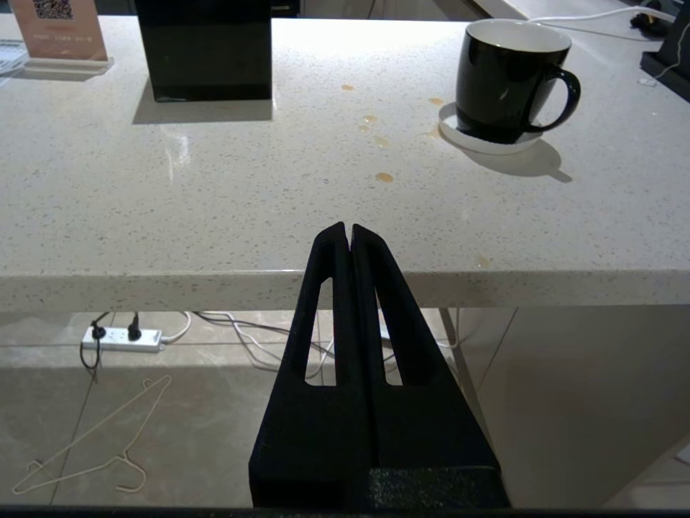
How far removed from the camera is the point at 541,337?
872 millimetres

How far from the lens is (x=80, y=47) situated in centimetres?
56.6

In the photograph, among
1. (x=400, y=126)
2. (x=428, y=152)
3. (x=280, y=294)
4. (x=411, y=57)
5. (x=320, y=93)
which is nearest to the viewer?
(x=280, y=294)

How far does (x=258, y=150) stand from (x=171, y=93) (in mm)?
150

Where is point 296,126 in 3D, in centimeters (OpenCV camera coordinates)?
(-5.4, -14.1, 49.8)

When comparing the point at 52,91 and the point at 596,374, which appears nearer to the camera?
the point at 52,91

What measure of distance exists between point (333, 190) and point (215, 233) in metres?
0.113

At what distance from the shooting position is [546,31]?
0.470 metres

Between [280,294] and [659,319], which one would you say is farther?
[659,319]

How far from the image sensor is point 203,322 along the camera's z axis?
4.388 ft

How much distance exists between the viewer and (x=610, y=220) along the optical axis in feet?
1.349

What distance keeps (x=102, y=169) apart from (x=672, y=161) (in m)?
0.556

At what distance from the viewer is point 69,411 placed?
1.120 meters

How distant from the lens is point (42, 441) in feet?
3.475

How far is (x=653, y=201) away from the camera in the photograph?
0.439 meters

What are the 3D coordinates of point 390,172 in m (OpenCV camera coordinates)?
(0.041, -0.080, 0.442)

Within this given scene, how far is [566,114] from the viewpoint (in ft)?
1.440

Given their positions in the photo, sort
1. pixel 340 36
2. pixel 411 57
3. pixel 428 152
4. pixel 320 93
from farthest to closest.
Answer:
pixel 340 36 > pixel 411 57 > pixel 320 93 > pixel 428 152

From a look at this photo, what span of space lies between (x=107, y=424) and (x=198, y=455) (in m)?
0.251

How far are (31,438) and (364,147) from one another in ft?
3.684

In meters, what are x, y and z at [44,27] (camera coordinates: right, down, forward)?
(-0.373, -0.287, 0.549)

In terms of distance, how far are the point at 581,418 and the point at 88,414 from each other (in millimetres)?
1089

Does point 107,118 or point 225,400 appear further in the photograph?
point 225,400
